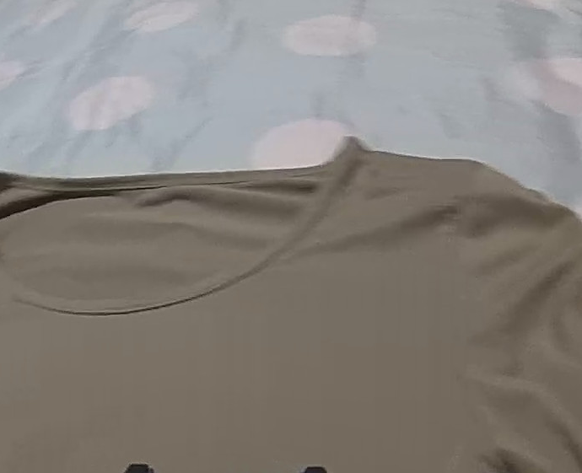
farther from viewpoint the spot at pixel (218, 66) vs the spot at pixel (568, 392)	the spot at pixel (218, 66)
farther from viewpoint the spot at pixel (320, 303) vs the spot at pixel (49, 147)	the spot at pixel (49, 147)
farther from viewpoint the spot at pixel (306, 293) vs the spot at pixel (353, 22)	the spot at pixel (353, 22)
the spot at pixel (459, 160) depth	31.6 centimeters
